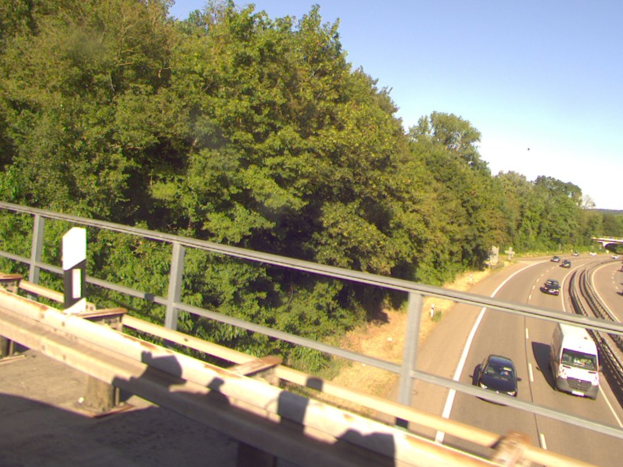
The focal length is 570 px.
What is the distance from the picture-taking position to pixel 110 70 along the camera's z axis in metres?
17.8

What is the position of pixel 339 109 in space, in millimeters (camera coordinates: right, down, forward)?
(1230, -5296, 24976)

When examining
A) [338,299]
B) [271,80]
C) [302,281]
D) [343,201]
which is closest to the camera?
[271,80]

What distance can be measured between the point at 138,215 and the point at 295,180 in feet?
18.5

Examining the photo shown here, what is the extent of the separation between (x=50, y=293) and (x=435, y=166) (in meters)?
63.8

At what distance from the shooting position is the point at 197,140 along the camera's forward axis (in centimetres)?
2175

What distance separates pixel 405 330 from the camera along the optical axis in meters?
38.4

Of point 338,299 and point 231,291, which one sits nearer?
point 231,291

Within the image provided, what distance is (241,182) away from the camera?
18.9 meters

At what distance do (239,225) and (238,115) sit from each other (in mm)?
3498

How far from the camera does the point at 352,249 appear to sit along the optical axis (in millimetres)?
26509

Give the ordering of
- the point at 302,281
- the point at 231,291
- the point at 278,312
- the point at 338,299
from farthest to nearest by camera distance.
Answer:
the point at 338,299, the point at 302,281, the point at 278,312, the point at 231,291

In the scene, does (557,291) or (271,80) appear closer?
(271,80)

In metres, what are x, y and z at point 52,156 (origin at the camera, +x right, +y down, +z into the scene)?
(-6.90, -2.00, 15.45)

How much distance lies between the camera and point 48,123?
15.7 metres

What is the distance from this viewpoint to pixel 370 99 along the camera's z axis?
3503cm

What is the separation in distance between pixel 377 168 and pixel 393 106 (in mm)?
14669

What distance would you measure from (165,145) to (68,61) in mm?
5236

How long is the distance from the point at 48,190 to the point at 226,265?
21.0 ft

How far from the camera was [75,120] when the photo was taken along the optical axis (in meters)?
16.9

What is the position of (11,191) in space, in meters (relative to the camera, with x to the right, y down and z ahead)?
(-8.22, -1.12, 15.97)

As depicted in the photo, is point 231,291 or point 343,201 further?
point 343,201

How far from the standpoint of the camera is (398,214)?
1252 inches
